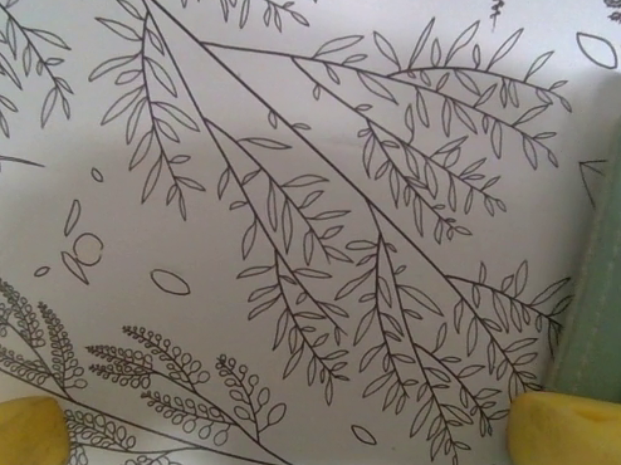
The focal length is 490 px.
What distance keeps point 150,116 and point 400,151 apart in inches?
1.83

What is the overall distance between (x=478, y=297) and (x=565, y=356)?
20 mm

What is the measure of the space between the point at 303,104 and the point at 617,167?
0.197ft

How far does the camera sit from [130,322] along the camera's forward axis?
0.092 meters

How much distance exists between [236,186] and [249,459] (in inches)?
2.08

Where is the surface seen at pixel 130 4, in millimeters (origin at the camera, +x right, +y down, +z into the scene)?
(-33, -42, 87)

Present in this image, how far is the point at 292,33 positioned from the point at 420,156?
0.033 m

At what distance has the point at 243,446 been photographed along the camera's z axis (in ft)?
0.309

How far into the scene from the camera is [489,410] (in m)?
0.096

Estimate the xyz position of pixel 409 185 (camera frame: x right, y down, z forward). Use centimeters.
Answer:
(1.8, -0.9, 9.2)

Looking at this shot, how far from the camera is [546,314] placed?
9.5cm

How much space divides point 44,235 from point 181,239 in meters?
0.026

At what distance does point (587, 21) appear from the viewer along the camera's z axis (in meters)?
0.091

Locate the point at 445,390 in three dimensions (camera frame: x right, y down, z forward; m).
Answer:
(0.026, 0.030, 0.095)

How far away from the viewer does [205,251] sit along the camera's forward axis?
3.59 inches

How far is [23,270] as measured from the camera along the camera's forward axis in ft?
0.295

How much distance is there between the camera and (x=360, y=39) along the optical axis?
90 millimetres

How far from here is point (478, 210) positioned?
0.093 metres
